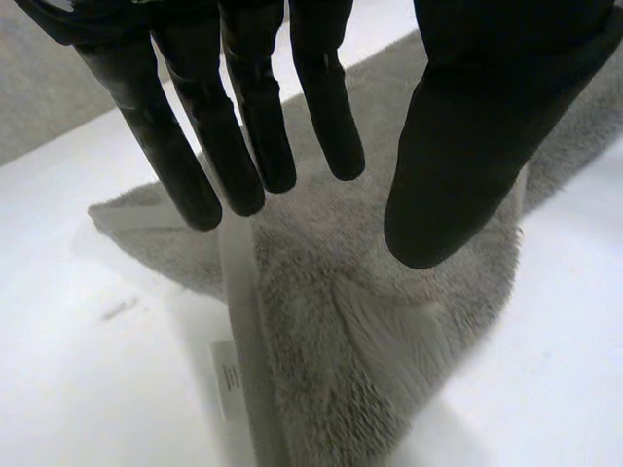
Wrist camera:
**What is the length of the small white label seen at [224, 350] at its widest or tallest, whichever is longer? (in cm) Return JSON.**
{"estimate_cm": 5}

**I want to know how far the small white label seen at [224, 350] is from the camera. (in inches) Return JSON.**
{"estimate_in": 9}

